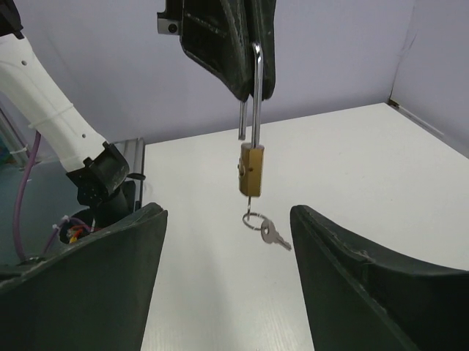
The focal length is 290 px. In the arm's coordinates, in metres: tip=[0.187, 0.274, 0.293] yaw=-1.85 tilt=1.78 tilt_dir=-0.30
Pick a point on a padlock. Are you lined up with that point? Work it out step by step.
Padlock: at (252, 170)
Going straight down, the gripper lands: below the image
Offset right in the image ≈ 0.014 m
Offset up in the image ≈ 0.013 m
Image right, in the arm's axes = (cos(yaw), sin(yaw)) = (cos(-1.85), sin(-1.85)) = (-0.276, -0.961)
Image up, in the arm's axes = (-sin(yaw), cos(yaw)) = (0.961, -0.276)
Move = offset right · image right + offset up · image up = 0.014 · (-0.276, -0.961) + 0.013 · (0.961, -0.276) = (0.009, -0.017) m
Goal = tip + move = (0.187, 0.274) + (0.009, -0.017) = (0.196, 0.257) m
Length of the move = √(0.009² + (-0.017)²) = 0.019 m
Lined up (within 0.02 m)? 0.019 < 0.02, so yes
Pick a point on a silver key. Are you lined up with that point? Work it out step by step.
Silver key: at (275, 235)
Going straight down, the gripper lands: below the image
Offset right in the image ≈ 0.054 m
Offset up in the image ≈ 0.217 m
Image right, in the arm's axes = (cos(yaw), sin(yaw)) = (cos(-1.85), sin(-1.85)) = (-0.276, -0.961)
Image up, in the arm's axes = (-sin(yaw), cos(yaw)) = (0.961, -0.276)
Move = offset right · image right + offset up · image up = 0.054 · (-0.276, -0.961) + 0.217 · (0.961, -0.276) = (0.194, -0.112) m
Goal = tip + move = (0.187, 0.274) + (0.194, -0.112) = (0.381, 0.162) m
Length of the move = √(0.194² + (-0.112)²) = 0.224 m
Lined up (within 0.02 m)? 0.224 ≥ 0.02, so no
